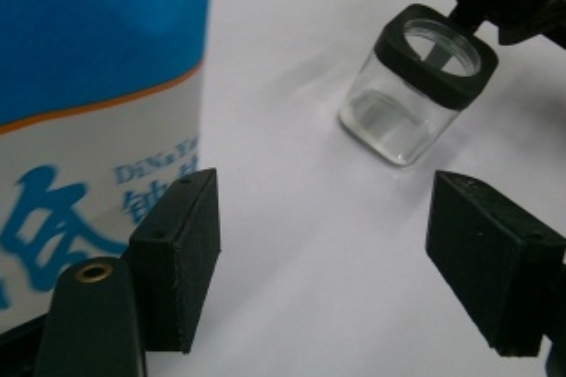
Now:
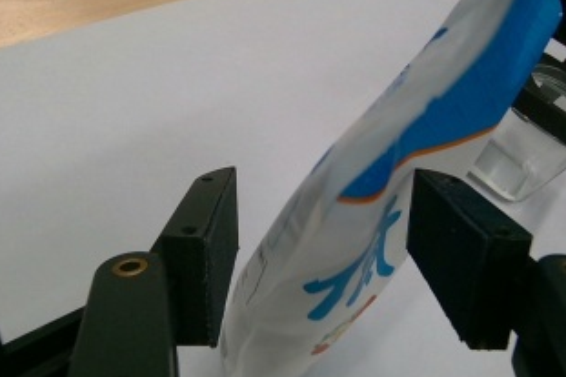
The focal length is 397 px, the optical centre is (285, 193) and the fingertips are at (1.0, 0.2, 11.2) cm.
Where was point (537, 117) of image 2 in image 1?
[410, 77]
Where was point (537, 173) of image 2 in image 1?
[432, 135]
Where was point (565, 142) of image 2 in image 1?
[438, 102]
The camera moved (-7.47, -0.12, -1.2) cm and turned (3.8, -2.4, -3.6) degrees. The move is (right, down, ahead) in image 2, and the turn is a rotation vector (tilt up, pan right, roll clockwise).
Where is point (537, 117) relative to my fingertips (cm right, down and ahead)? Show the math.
Same point in image 1: (410, 77)
Lens distortion: small
With the camera's turn undone = (410, 77) rotated by (-3.8, 2.4, 3.6) degrees = (433, 112)
Parallax in x = 433 - 537 = -104 px
Pixels from centre = 433 - 285 = 148 px
Depth = (focal length · move right - pixels from centre · move ahead) / parallax = (397 · (-7.47) - 148 · (-1.2)) / (-104) = (-2965.59 - (-177.6)) / (-104) = -2787.99 / (-104) = 26.8 cm
Right of the camera ≈ 17.2 cm
Down from the camera ≈ -5.2 cm
From the fingertips = (right, down, depth) - fingertips = (17.2, -5.2, 26.8) - (1.0, 0.2, 11.2) = (16.2, -5.4, 15.6) cm
Between the fingers? no
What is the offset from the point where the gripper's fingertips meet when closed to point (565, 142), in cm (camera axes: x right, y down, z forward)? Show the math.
Same point in image 1: (438, 102)
Lens distortion: small
With the camera's turn undone = (438, 102) rotated by (-3.8, 2.4, 3.6) degrees = (460, 138)
Parallax in x = 460 - 565 = -105 px
Pixels from centre = 460 - 285 = 175 px
Depth = (focal length · move right - pixels from centre · move ahead) / parallax = (397 · (-7.47) - 175 · (-1.2)) / (-105) = (-2965.59 - (-210)) / (-105) = -2755.59 / (-105) = 26.2 cm
Right of the camera ≈ 18.6 cm
Down from the camera ≈ -3.4 cm
From the fingertips = (right, down, depth) - fingertips = (18.6, -3.4, 26.2) - (1.0, 0.2, 11.2) = (17.6, -3.6, 15.0) cm
Between the fingers? no
